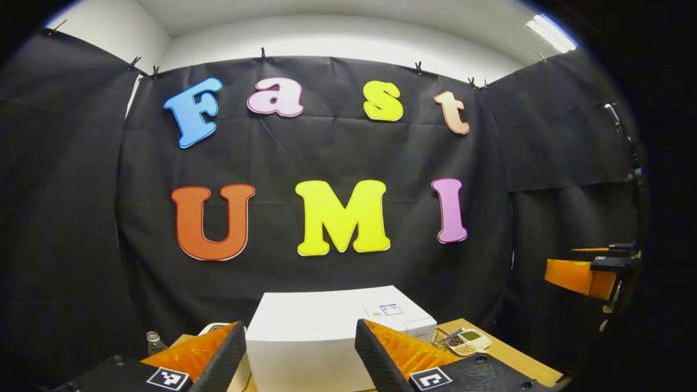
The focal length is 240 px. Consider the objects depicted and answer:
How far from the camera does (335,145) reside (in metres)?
0.857

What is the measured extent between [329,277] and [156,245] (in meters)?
0.634

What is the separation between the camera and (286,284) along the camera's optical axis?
724 millimetres

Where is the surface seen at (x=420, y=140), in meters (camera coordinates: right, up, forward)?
(0.309, 0.271, 0.939)

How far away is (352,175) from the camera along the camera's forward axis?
85.7cm

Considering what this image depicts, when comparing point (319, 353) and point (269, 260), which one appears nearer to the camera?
point (319, 353)

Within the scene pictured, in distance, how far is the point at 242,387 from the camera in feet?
1.069

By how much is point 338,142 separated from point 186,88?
0.707m

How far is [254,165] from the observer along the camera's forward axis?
76.7cm

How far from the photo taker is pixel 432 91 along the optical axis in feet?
3.441

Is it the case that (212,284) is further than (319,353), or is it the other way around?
(212,284)

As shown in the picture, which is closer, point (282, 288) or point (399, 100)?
point (282, 288)

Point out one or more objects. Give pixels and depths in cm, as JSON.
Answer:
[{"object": "white microwave oven", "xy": [323, 349], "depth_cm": 33.7}]

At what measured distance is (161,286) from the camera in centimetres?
56.0

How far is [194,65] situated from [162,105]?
283mm

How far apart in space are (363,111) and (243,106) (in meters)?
0.476

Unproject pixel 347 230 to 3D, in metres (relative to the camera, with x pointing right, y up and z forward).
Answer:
(-0.004, -0.136, 0.818)

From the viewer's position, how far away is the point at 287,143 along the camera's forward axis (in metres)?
0.813
